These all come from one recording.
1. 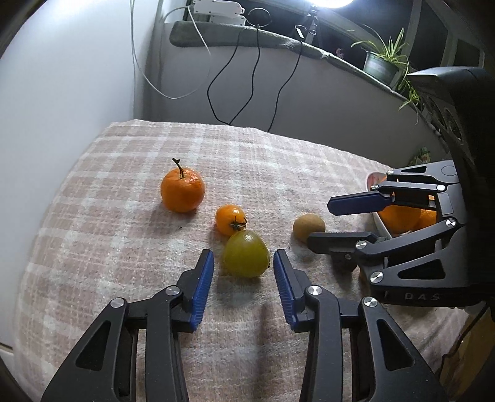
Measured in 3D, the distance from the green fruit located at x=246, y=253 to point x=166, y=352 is 7.9 cm.
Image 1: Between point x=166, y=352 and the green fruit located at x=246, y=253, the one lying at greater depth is the green fruit located at x=246, y=253.
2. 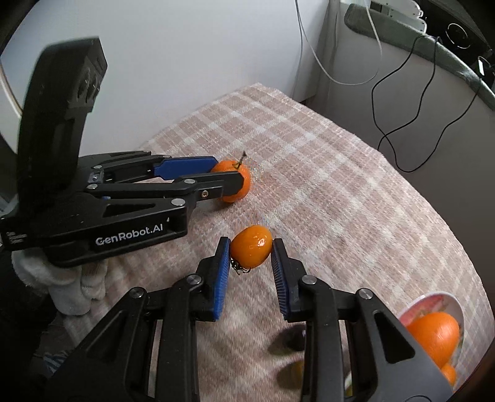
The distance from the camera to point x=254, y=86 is 29.3 cm.
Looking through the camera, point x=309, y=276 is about 7.9 cm away.
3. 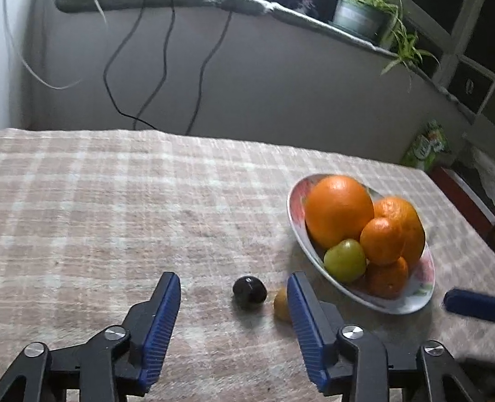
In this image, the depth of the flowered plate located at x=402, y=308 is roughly 20.0 cm.
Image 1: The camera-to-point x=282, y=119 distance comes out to 53.7 cm.
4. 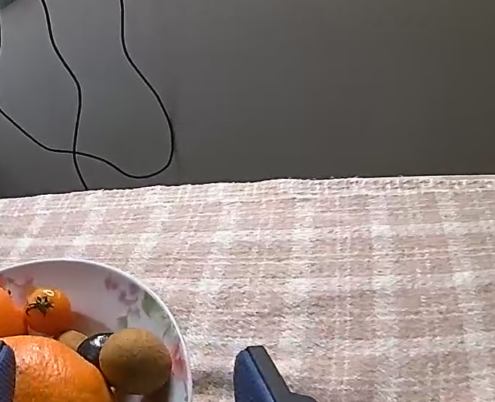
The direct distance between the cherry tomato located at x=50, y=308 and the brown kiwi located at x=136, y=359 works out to 5.9 cm.
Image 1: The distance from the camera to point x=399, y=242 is 7.7 cm.
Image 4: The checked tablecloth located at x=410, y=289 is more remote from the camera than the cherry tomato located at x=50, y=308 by 3.6 cm.
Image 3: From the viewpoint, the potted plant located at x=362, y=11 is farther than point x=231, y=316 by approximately 39.6 cm.
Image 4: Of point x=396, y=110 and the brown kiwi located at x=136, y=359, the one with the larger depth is point x=396, y=110.
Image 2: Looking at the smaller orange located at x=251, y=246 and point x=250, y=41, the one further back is point x=250, y=41.
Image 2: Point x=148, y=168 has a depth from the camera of 14.2 cm.
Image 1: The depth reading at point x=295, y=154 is 26.1 cm.
